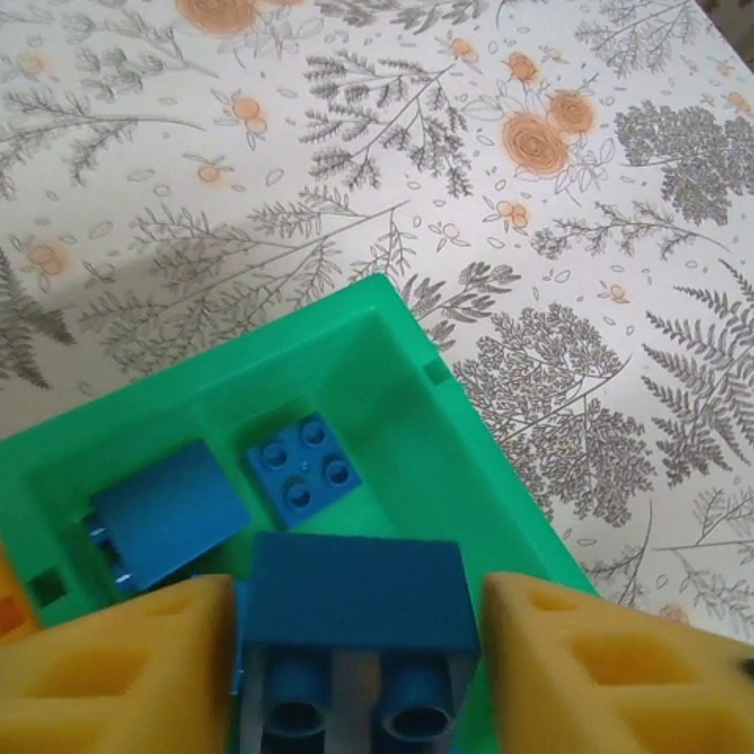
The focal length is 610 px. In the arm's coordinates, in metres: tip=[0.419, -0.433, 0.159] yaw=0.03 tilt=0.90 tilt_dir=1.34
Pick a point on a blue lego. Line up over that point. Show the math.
Blue lego: at (358, 596)
Spot straight below the gripper: (359, 601)
Error right in the picture ≈ -0.003 m
Error up in the picture ≈ 0.000 m
Picture right, in the arm's axes = (cos(yaw), sin(yaw)) = (cos(0.03), sin(0.03)) = (1.000, 0.030)
Picture up, in the arm's axes = (-sin(yaw), cos(yaw)) = (-0.030, 1.000)
Move = error right * picture right + error up * picture up = -0.003 * (1.000, 0.030) + 0.000 * (-0.030, 1.000) = (-0.003, 0.000) m
New position = tip + move = (0.419, -0.433) + (-0.003, 0.000) = (0.416, -0.433) m
Distance to move = sqrt((-0.003)^2 + 0.000^2) = 0.003 m
Lined up before the move (within 0.02 m)? 0.003 < 0.02, so yes
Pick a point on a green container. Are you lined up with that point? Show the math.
Green container: at (470, 457)
Spot straight below the gripper: (359, 601)
Error right in the picture ≈ 0.051 m
Error up in the picture ≈ 0.041 m
Picture right, in the arm's axes = (cos(yaw), sin(yaw)) = (cos(0.03), sin(0.03)) = (1.000, 0.030)
Picture up, in the arm's axes = (-sin(yaw), cos(yaw)) = (-0.030, 1.000)
Move = error right * picture right + error up * picture up = 0.051 * (1.000, 0.030) + 0.041 * (-0.030, 1.000) = (0.050, 0.043) m
New position = tip + move = (0.419, -0.433) + (0.050, 0.043) = (0.469, -0.390) m
Distance to move = sqrt(0.050^2 + 0.043^2) = 0.066 m
Lined up (within 0.02 m)? 0.066 >= 0.02, so no
